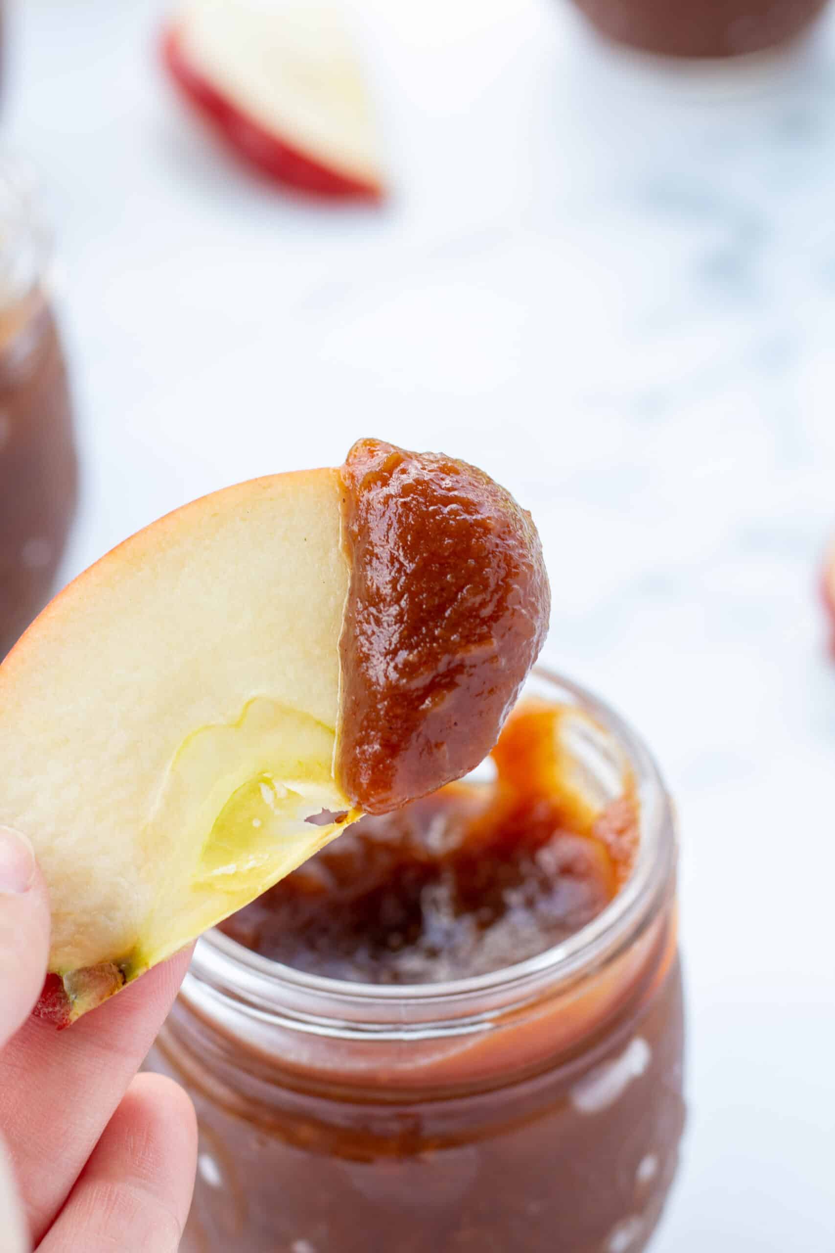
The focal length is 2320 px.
**Let me know the length of the jar rim at (476, 989).**
6.5 centimeters.

**So how far away from us is the jar rim at (476, 989) in this picture?**
28.7 centimeters.

**how far is the jar rim at (476, 989) from the red apple skin at (257, 137) in real life**
30.8 centimeters.

**Give me the depth of the red apple skin at (257, 137).**
54.7 centimeters.

